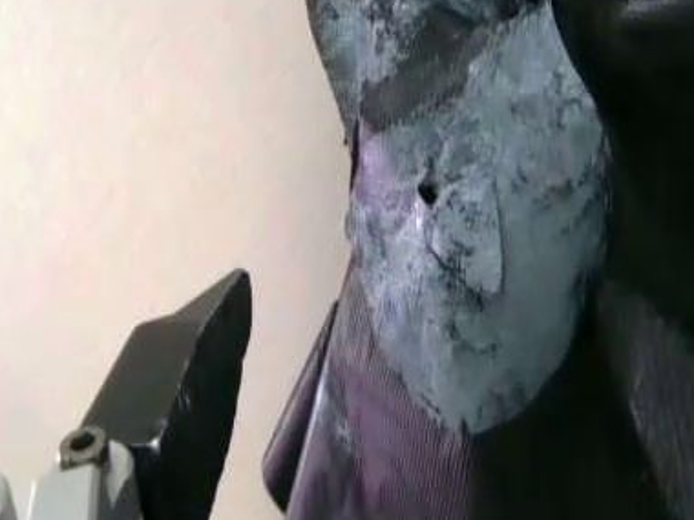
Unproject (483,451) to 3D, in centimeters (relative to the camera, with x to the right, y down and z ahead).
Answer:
(3.2, 3.4, 14.0)

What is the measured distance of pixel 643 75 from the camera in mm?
122

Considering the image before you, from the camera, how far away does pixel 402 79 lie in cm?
13.6

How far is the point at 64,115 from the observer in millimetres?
280

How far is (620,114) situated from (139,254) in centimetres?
20.8

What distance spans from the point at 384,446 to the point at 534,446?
0.039 meters

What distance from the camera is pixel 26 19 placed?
0.930 ft

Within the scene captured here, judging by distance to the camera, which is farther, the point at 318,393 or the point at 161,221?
the point at 161,221

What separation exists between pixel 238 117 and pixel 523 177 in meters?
0.134

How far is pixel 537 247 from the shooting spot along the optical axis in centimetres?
12.1

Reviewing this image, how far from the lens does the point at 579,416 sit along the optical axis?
0.445ft

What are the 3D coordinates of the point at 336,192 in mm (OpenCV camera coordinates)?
(-4, -17, 209)

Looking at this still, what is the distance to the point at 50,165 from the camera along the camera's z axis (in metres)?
0.292

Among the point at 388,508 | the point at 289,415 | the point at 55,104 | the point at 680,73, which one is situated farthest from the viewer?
the point at 55,104

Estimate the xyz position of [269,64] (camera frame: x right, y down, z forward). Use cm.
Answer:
(-2.8, -5.2, 21.6)

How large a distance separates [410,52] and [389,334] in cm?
4.9

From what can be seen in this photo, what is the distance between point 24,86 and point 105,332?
0.097 meters

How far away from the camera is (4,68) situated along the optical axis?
29.9 cm

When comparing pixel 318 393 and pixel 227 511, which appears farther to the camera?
pixel 227 511

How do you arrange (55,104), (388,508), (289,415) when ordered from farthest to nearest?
1. (55,104)
2. (289,415)
3. (388,508)

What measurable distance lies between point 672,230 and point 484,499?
0.063 meters

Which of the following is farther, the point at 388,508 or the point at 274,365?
the point at 274,365

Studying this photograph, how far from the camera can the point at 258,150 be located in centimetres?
22.4
